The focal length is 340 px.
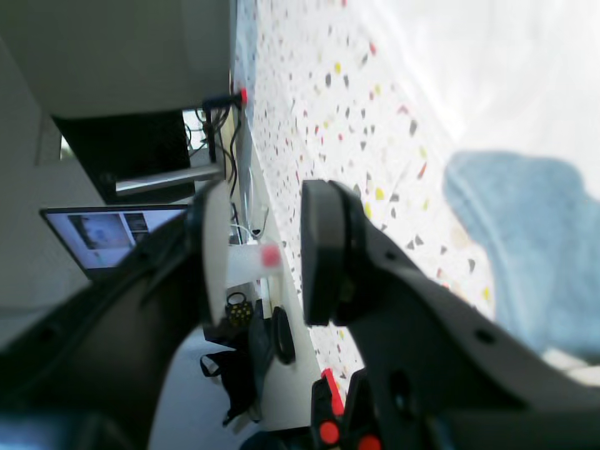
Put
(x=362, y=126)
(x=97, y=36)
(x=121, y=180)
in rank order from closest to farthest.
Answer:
(x=362, y=126), (x=97, y=36), (x=121, y=180)

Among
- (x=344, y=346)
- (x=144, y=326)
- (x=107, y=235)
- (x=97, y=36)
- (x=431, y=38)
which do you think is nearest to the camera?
(x=144, y=326)

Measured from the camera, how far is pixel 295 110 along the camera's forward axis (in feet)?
1.418

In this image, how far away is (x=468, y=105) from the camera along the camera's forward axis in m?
0.176

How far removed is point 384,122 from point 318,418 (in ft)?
1.034

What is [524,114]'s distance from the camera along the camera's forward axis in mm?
149

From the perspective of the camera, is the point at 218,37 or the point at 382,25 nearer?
the point at 382,25

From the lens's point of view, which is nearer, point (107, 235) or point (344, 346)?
point (344, 346)

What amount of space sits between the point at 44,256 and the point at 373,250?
2.316m

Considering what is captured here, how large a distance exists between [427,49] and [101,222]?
0.977 meters

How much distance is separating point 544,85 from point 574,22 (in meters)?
0.022

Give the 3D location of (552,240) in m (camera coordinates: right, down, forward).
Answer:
(0.101, 0.006, 0.144)

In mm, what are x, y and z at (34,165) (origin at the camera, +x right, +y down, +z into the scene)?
(-1696, -378, 2028)

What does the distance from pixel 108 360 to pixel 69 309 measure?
13 mm

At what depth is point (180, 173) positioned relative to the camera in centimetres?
136.1

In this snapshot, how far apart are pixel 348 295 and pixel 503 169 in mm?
114

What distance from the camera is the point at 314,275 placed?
8.8cm

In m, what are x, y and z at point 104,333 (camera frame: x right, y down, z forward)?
(-0.037, 0.021, 0.061)

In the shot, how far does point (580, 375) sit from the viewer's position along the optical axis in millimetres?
140

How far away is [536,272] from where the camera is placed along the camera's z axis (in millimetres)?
153

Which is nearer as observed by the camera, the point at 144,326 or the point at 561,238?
the point at 144,326

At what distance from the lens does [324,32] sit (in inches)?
12.71

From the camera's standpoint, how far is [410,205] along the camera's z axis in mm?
234
